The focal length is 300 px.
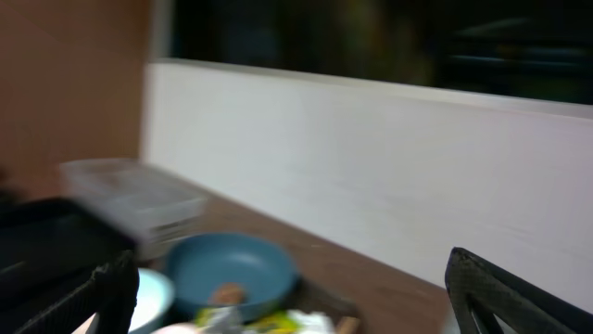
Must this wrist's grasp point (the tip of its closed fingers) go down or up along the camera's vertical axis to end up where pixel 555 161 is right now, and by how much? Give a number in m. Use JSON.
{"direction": "up", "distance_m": 0.041}

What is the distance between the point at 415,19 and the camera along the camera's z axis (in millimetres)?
649

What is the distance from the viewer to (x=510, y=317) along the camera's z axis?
0.07m

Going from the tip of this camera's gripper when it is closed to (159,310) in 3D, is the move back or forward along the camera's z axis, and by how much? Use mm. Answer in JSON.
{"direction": "forward", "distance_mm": 250}

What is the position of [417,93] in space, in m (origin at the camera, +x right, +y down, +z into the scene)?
(0.240, -0.141, 0.582)

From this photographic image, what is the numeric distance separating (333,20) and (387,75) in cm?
19.9

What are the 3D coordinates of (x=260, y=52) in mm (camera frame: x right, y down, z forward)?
(-92, -317, 842)

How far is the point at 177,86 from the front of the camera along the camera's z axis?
949 millimetres

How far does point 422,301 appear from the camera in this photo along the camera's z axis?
52.4 centimetres

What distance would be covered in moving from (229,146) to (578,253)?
761 mm

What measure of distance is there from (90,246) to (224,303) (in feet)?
0.94

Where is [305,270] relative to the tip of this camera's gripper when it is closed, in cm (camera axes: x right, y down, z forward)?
(2.2, 16.1, 46.8)

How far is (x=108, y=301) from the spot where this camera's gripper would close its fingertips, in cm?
5.0

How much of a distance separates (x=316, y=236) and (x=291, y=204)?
0.10 m

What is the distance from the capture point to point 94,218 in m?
0.54

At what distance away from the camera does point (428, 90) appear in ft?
1.88

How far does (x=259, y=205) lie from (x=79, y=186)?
0.41 m

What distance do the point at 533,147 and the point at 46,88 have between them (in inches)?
43.93

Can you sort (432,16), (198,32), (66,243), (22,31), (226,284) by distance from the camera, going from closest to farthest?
(226,284)
(66,243)
(432,16)
(22,31)
(198,32)

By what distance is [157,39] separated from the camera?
3.320ft

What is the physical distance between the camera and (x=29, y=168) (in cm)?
80.9

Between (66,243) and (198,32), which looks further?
(198,32)

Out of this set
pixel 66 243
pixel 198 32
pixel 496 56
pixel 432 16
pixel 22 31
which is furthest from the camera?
pixel 198 32

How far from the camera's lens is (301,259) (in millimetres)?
603

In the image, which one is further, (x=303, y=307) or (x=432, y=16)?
(x=432, y=16)

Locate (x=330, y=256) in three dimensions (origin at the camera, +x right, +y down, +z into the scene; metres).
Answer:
(0.077, 0.190, 0.630)

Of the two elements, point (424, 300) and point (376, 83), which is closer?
point (424, 300)
